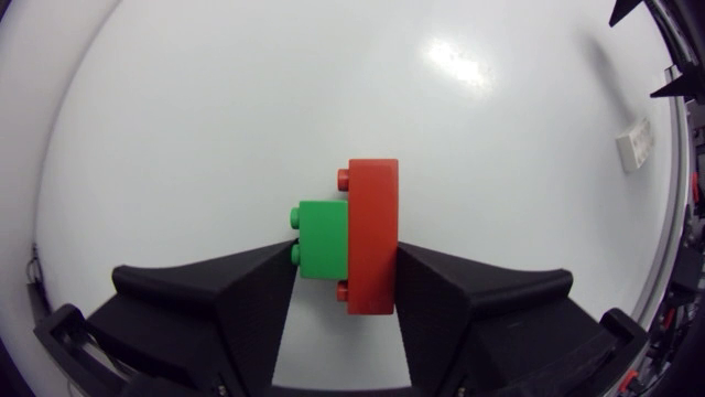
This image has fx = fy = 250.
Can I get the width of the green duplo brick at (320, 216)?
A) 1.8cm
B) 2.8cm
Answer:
A
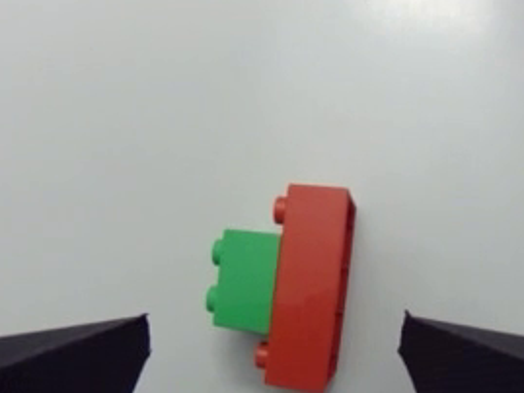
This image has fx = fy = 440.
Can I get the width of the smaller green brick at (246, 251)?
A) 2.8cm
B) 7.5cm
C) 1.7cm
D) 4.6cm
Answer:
C
